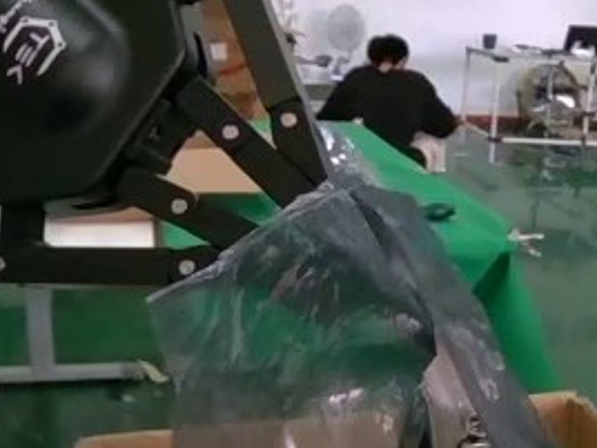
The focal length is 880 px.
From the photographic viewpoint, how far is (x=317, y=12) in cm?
557.5

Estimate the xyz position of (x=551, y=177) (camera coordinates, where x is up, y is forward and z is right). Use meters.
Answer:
(0.275, 5.016, 1.486)

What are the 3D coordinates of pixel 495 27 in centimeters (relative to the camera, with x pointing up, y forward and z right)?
(127.8, 562.6, 128.8)

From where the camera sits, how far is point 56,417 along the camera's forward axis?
2.308m

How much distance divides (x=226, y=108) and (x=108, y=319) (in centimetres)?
280.1

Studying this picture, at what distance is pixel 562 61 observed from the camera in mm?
5396

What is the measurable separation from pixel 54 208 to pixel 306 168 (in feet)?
0.233

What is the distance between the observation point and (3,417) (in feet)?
7.563

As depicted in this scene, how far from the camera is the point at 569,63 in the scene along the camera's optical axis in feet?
17.844

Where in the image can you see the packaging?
(333, 424)

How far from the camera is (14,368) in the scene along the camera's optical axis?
2.497 metres

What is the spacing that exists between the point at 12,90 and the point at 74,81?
16 millimetres

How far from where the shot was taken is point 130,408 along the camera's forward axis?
2357 millimetres

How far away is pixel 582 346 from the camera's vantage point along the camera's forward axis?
9.058 ft
